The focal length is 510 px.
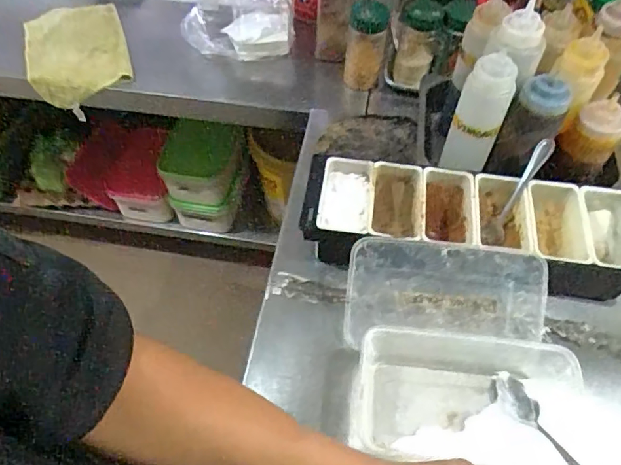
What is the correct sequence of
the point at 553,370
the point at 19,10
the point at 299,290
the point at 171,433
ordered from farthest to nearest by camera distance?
the point at 19,10 > the point at 299,290 > the point at 553,370 > the point at 171,433

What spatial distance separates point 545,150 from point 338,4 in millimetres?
466

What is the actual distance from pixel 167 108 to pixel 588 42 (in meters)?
0.692

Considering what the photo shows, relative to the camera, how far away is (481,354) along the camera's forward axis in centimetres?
64.5

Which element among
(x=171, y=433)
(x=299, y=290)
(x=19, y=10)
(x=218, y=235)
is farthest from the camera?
(x=218, y=235)

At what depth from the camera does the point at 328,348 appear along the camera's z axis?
0.687 meters

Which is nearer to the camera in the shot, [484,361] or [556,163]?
[484,361]

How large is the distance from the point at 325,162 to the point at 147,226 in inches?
33.42

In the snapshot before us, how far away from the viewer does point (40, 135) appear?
124.2cm

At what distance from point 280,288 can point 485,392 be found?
30.7 centimetres

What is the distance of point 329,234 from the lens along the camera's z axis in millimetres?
713

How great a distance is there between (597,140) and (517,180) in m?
0.117

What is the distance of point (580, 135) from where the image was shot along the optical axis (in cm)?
73.1

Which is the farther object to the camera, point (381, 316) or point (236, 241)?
point (236, 241)

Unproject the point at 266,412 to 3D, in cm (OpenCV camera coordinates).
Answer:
(-3.4, 13.8, 38.2)

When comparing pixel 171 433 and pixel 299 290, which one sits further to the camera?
pixel 299 290

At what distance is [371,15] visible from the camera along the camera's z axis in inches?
34.33

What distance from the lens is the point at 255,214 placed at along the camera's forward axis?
4.456 ft

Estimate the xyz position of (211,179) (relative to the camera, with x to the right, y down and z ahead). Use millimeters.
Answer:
(-243, -130, 1246)

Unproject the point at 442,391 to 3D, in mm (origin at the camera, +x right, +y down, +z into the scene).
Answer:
(172, 208, 655)

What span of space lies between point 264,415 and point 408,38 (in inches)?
31.17

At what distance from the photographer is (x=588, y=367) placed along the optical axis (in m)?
0.675

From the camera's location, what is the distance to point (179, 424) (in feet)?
1.166
